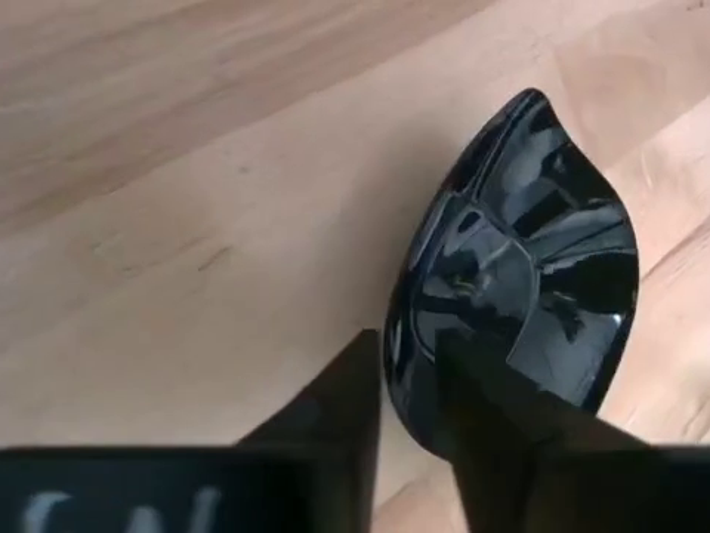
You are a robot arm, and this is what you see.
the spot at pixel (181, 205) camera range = 11 cm
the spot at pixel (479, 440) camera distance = 7 cm
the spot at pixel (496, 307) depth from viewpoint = 11 cm
